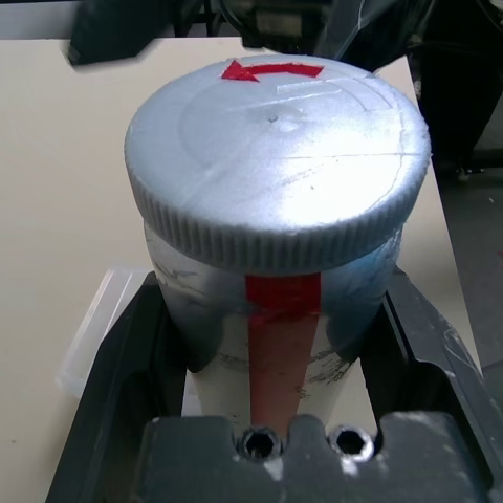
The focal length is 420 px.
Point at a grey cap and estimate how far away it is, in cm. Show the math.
Pixel: (274, 165)
Endpoints: (127, 165), (427, 165)
Apparent size = 427 − 127 = 300 px
Physical size ≈ 4.9 cm
Distance = focal length × physical size ÷ apparent size = 420 × 4.9 ÷ 300 = 6.9 cm
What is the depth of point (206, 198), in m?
0.064
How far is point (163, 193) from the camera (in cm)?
6.4
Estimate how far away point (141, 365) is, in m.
0.082
